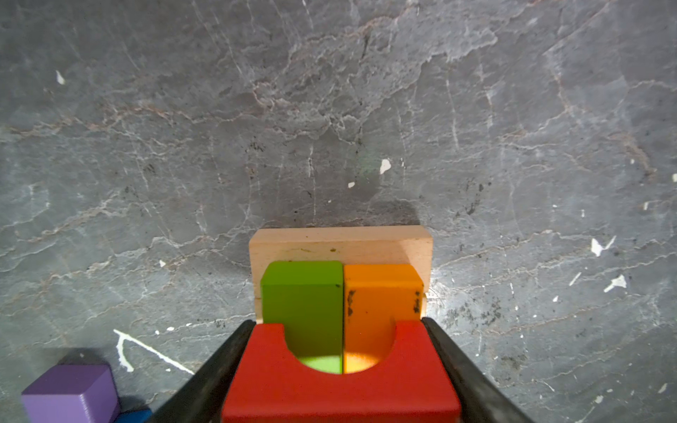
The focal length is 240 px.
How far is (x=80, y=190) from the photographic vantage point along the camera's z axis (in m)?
0.103

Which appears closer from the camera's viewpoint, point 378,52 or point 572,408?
point 378,52

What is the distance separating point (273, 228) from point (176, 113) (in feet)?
0.194

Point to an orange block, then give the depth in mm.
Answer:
(381, 293), 85 mm

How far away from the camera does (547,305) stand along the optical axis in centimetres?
12.2

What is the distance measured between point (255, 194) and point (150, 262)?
0.061 m

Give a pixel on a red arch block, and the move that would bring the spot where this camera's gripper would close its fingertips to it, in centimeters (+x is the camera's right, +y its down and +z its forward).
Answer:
(340, 388), offset (0.2, -0.5, -3.2)

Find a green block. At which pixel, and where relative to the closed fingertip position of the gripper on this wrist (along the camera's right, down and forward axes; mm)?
[300, 293], offset (-13, -20, -10)

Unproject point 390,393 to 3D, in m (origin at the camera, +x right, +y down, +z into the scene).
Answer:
(0.014, 0.047, 0.062)

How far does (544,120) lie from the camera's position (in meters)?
0.100

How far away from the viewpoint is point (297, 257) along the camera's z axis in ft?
0.316

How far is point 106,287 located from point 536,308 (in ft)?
0.705

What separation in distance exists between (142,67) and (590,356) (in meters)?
0.254

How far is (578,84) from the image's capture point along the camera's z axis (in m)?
0.097

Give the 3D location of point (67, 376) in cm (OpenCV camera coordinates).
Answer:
(-13.5, 8.3, 11.9)

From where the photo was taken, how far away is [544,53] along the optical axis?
9.4 cm

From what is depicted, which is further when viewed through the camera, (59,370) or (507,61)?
(59,370)

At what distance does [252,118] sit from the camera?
9.8 centimetres

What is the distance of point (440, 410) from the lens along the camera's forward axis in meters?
0.059

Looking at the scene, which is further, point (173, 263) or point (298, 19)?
point (173, 263)
